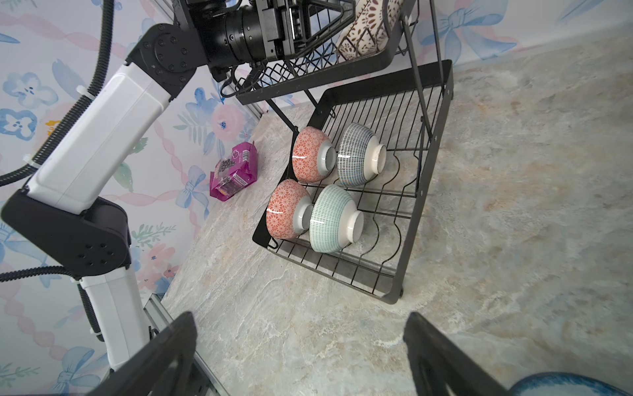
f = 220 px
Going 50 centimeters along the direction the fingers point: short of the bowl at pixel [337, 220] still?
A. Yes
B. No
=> B. No
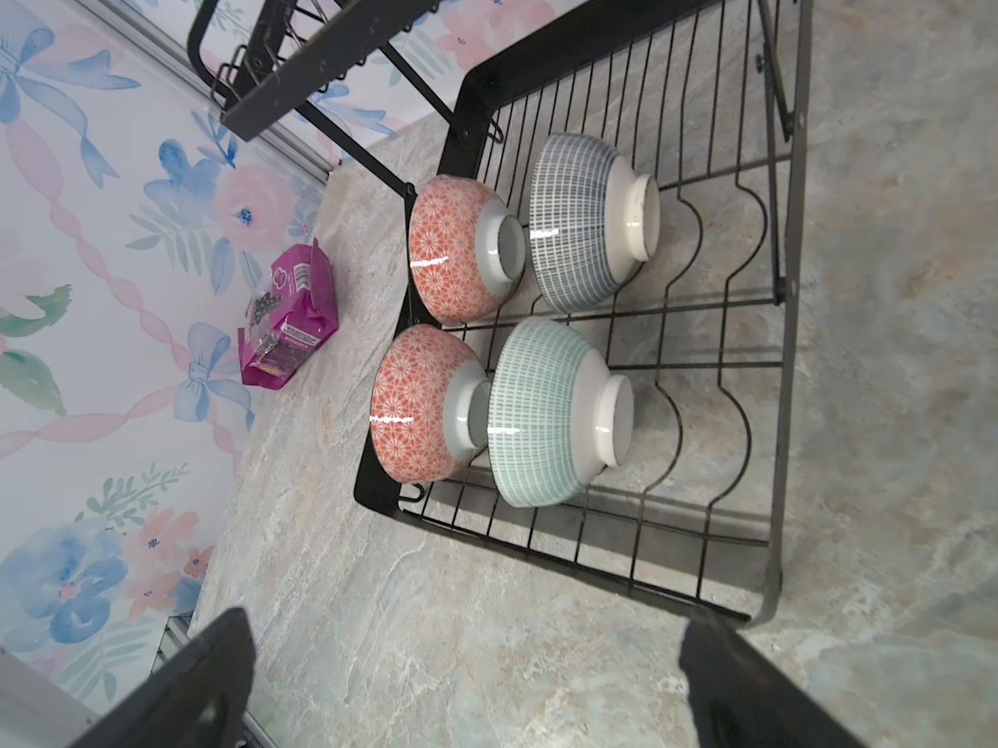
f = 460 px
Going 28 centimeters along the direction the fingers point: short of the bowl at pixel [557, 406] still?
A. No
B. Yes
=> A. No
